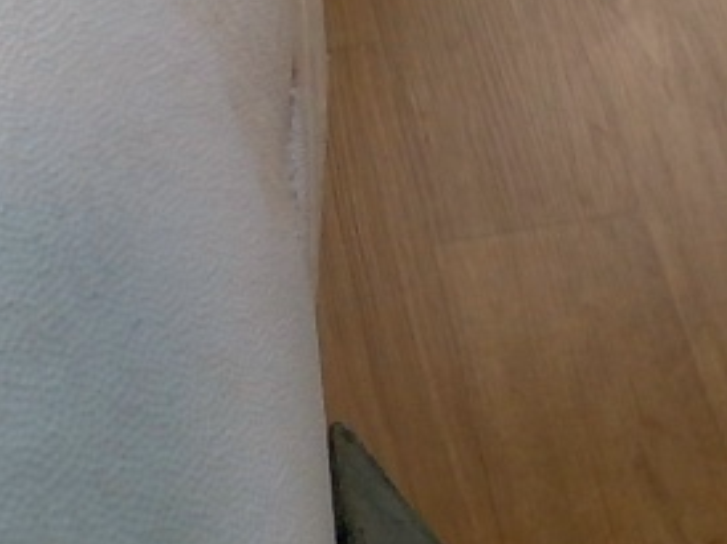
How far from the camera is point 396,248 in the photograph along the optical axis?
0.59m

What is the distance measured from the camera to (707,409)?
1.813ft

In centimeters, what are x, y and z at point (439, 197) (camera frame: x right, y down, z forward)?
(4.1, -4.2, 60.2)

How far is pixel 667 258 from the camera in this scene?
1.919 feet

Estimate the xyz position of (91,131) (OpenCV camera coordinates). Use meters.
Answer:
(-0.018, -0.009, 0.069)

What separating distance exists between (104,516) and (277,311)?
0.072 feet

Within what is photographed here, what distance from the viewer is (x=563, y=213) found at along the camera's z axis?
59.6 centimetres

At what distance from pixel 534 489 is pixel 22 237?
496 millimetres

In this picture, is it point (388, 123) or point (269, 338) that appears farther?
point (388, 123)

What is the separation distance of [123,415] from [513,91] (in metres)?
0.58

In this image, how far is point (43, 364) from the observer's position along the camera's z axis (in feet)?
0.21

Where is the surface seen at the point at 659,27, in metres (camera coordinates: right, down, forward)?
(0.172, -0.144, 0.646)

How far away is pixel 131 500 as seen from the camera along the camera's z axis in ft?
0.21

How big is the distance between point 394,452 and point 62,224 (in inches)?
19.38

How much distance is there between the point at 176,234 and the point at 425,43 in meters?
0.59

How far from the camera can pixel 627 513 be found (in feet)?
1.75

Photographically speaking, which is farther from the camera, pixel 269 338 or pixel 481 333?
pixel 481 333

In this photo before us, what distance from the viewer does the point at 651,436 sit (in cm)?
54.7

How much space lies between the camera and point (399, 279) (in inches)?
22.99

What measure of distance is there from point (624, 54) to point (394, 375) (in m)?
0.24

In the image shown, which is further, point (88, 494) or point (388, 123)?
point (388, 123)
